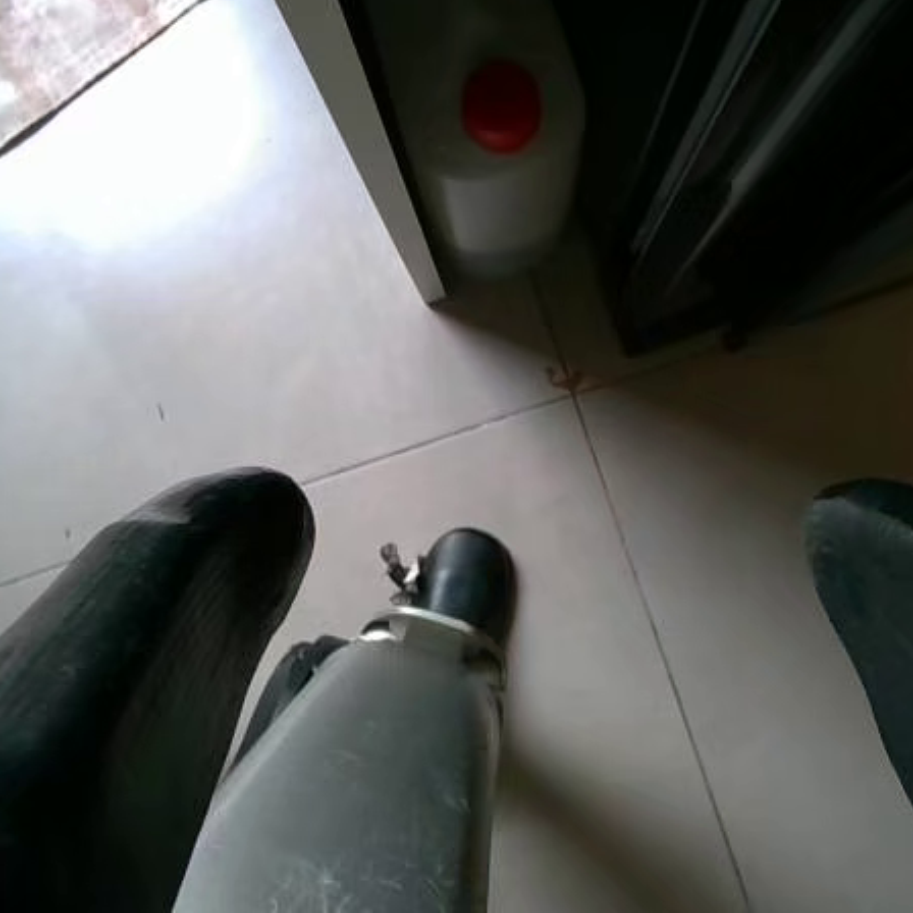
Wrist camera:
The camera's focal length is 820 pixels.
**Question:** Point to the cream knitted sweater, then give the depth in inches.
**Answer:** I can't see the cream knitted sweater here.

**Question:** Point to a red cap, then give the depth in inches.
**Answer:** (x=488, y=119), 17.1 in

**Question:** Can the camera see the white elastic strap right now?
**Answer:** No.

